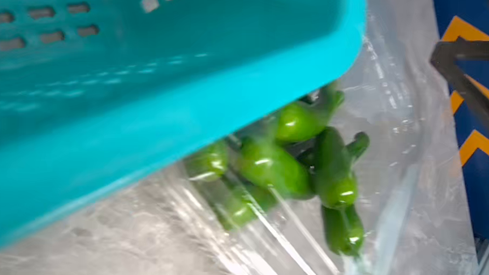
[request] relative to the glossy slender green pepper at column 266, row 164, is the teal basket at column 40, row 21 left or right in the picture?
[reply] left
[request] Looking at the picture, is the teal basket at column 40, row 21 down or up from the glossy slender green pepper? Just say which.
[reply] up
[request] Is the glossy slender green pepper narrow enough to fit between the fingers when they open to 0.8 centimetres?
[reply] no
